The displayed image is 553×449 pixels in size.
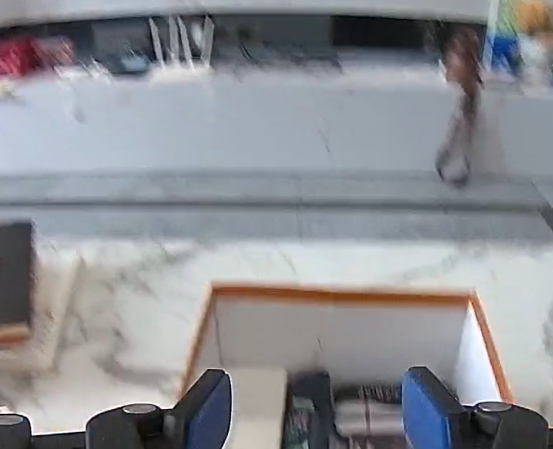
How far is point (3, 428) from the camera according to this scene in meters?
0.089

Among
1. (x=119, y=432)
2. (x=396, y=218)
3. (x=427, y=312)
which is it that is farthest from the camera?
(x=396, y=218)

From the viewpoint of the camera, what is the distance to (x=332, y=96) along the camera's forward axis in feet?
6.128

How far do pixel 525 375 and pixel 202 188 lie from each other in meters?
1.500

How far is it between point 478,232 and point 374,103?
1.691 feet

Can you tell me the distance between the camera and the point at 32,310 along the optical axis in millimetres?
554

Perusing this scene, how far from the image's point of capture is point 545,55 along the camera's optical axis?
6.051 ft

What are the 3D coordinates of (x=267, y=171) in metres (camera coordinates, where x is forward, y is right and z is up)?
(1.989, -0.030, 0.172)

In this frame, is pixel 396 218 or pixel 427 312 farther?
pixel 396 218

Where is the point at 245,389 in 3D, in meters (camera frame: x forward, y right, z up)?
(0.477, -0.026, -0.132)

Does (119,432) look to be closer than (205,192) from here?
Yes

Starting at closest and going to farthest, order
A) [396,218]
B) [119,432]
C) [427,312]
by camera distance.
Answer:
[119,432] → [427,312] → [396,218]

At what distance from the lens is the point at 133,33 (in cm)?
198.6

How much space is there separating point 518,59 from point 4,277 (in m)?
1.846

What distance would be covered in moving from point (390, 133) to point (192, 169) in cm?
65.2

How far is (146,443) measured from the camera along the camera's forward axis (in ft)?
0.327

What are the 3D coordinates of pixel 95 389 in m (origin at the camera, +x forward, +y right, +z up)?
(0.517, -0.165, -0.147)

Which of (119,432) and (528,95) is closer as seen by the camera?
(119,432)

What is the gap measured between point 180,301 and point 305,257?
0.165m

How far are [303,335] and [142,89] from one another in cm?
154.0

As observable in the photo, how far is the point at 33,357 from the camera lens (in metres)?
0.535

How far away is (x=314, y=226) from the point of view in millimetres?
1763

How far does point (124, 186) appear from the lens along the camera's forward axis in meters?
1.943
